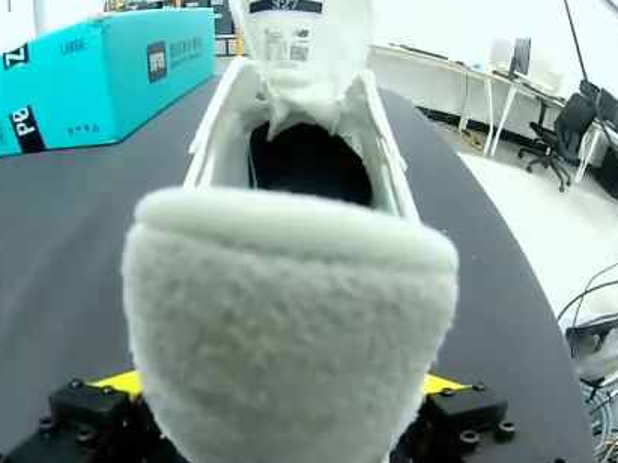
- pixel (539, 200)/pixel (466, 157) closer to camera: Pixel (539, 200)
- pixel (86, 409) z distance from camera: 5.2 cm
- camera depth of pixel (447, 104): 295.5 cm
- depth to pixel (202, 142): 10.5 cm
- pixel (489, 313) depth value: 17.0 cm
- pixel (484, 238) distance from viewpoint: 23.2 cm
